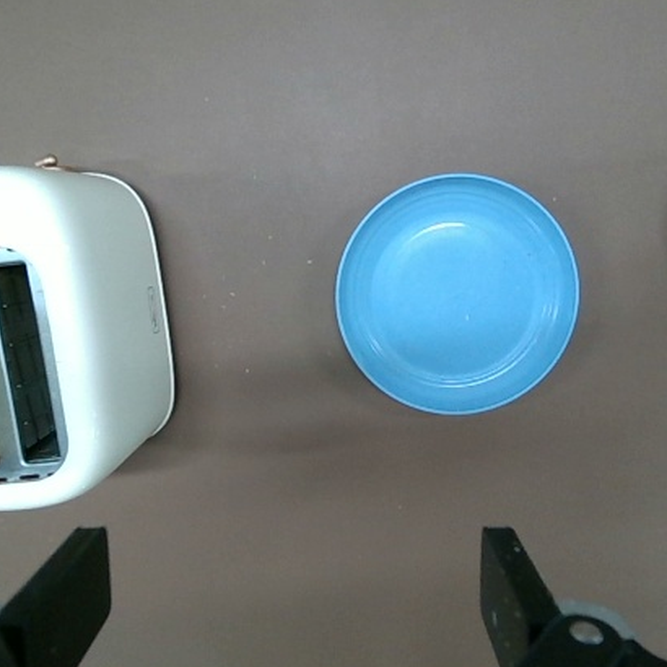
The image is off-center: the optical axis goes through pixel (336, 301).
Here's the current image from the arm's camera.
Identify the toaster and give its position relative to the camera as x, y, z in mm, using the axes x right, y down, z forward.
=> [-178, -35, 386]
